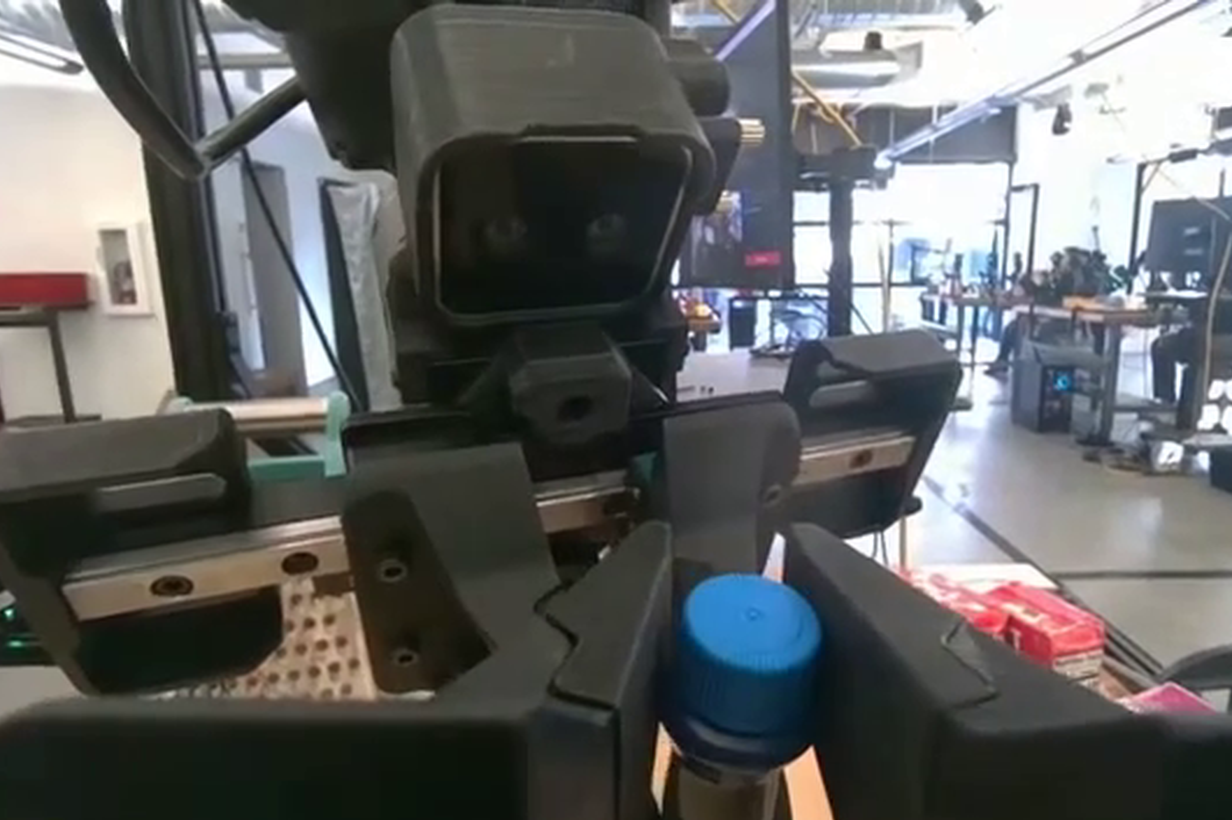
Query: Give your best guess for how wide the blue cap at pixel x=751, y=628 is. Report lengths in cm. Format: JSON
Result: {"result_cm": 1.5}
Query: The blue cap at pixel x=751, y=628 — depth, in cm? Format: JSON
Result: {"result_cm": 8.5}
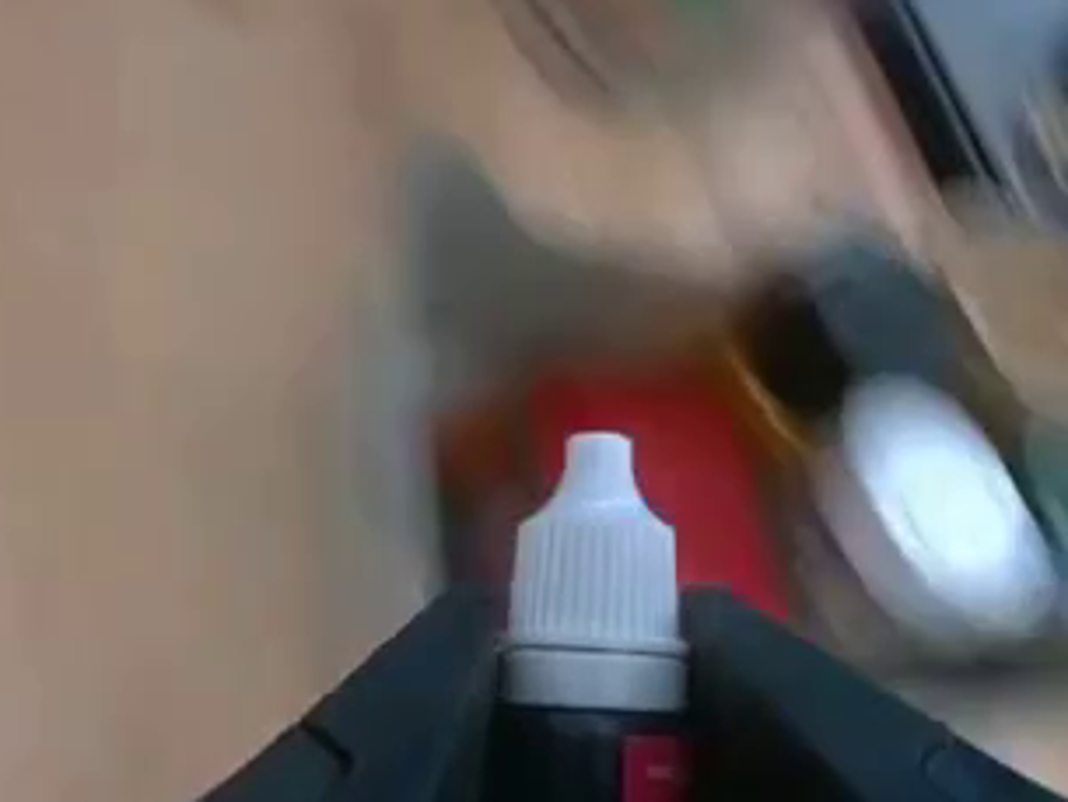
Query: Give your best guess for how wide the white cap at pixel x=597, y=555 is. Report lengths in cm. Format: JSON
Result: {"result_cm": 1.4}
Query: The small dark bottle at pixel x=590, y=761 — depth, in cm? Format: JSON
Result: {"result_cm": 9.1}
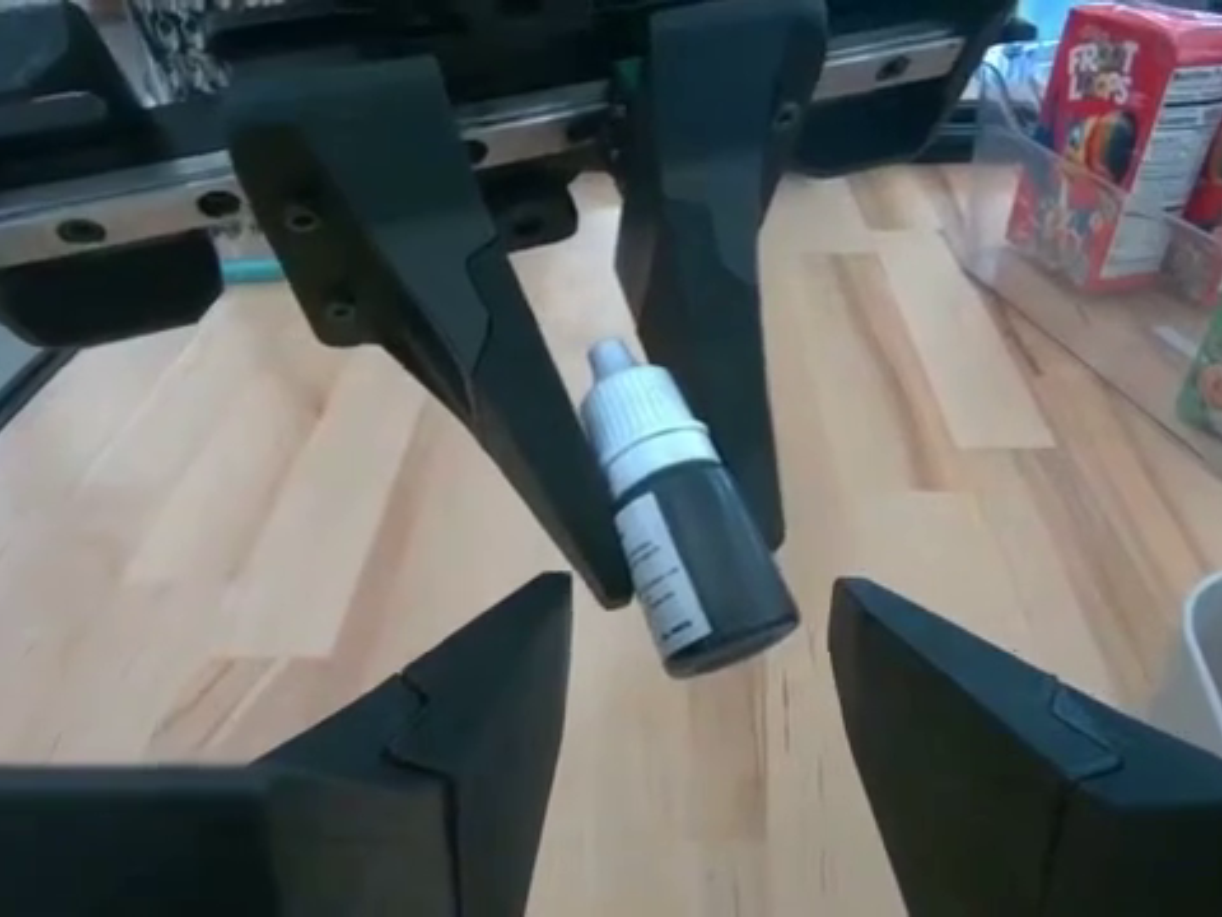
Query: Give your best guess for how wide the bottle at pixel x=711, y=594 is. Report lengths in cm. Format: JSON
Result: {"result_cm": 1.6}
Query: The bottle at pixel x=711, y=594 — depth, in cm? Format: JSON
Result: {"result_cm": 10.2}
